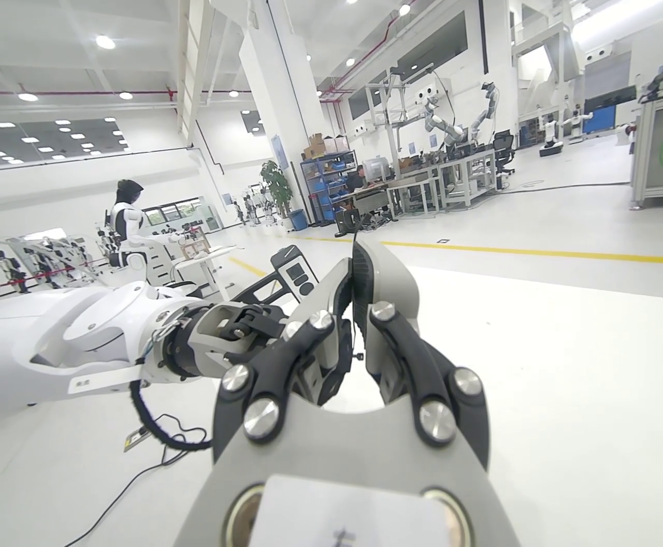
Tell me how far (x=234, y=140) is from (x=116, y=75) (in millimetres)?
2501

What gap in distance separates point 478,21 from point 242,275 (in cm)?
705.7

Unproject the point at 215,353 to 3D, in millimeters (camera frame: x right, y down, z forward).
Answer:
(-102, 73, 173)

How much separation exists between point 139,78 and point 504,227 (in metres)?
8.370

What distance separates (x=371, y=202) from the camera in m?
4.323

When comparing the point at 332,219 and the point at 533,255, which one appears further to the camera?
the point at 332,219

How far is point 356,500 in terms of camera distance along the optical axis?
0.045 m

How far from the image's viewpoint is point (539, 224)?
2449mm

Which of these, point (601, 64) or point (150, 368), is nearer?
point (150, 368)

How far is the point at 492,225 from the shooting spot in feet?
9.108

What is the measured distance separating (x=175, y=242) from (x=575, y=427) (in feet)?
10.442

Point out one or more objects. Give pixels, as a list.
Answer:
- black zip tie (357, 228)

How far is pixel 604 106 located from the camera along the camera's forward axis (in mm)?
4578

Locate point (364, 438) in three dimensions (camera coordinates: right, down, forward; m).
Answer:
(0.003, 0.044, 0.055)

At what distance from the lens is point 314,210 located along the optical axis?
494.8cm

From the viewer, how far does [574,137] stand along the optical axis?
5.063 metres

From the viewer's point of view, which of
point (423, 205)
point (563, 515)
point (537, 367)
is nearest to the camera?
point (563, 515)

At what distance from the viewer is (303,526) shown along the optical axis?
4.2 cm
